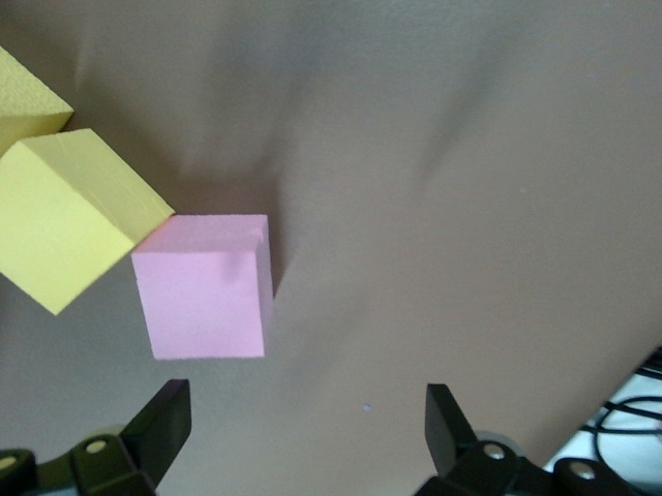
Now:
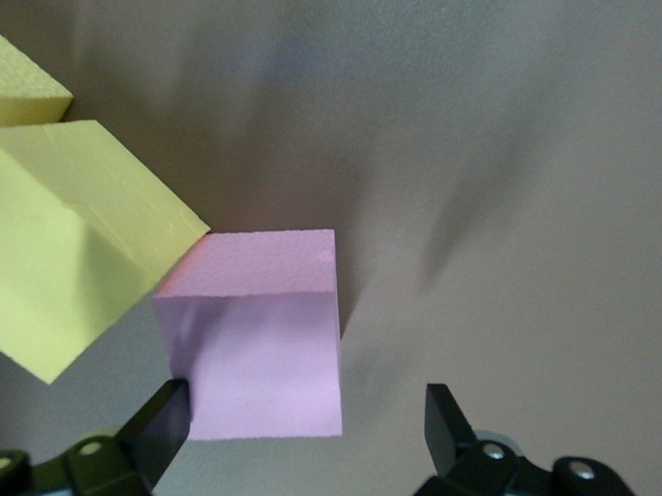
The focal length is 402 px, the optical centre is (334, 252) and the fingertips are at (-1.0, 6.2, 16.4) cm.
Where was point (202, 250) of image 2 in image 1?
[168, 226]
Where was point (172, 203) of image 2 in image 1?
[146, 191]
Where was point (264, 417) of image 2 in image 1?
[209, 342]
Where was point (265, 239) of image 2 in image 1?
[215, 220]
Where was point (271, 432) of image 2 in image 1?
[214, 353]
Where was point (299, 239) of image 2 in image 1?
[240, 220]
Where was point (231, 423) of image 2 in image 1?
[185, 345]
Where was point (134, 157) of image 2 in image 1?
[118, 156]
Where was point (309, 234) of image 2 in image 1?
[248, 217]
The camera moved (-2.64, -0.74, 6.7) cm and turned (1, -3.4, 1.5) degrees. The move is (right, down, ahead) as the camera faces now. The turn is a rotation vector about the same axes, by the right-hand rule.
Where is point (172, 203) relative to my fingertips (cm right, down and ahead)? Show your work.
Same point in image 1: (146, 191)
Lens distortion: small
Corrected for the turn = (146, 191) rotated by (-1, 3.4, -1.5) degrees = (173, 204)
Parallax in x = 173 − 172 = 1 px, too small to triangulate
Depth ≈ 16.8 cm
Right of the camera = (x − centre x) × depth ÷ focal length = (172 − 334) × 16.8 ÷ 402 = -6.8 cm
Down from the camera = (y − centre y) × depth ÷ focal length = (203 − 252) × 16.8 ÷ 402 = -2.0 cm
Offset = (right, down, depth) − fingertips = (-6.8, -2.0, 16.8) − (-1.0, 6.2, 16.4) = (-5.8, -8.2, 0.4) cm
Would closing now pinch that exact spot? no
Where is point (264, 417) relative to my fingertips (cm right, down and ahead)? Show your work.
Same point in image 1: (209, 342)
Lens distortion: small
Corrected for the turn = (209, 342) rotated by (-1, 3.4, -1.5) degrees = (237, 351)
Parallax in y = 351 − 417 = -66 px
Pixels from centre = 351 − 252 = 99 px
Depth = (focal length × move down − pixels from centre × move ahead) ÷ parallax = (402 × (-0.74) − 99 × 6.7) ÷ (-66) = (-297.48 − 663.3) ÷ (-66) = -960.78 ÷ (-66) = 14.6 cm
Right of the camera = (x − centre x) × depth ÷ focal length = (264 − 334) × 14.6 ÷ 402 = -2.5 cm
Down from the camera = (y − centre y) × depth ÷ focal length = (417 − 252) × 14.6 ÷ 402 = 6.0 cm
Offset = (right, down, depth) − fingertips = (-2.5, 6.0, 14.6) − (-1.0, 6.2, 16.4) = (-1.5, -0.2, -1.8) cm
Would closing now pinch that exact spot? yes
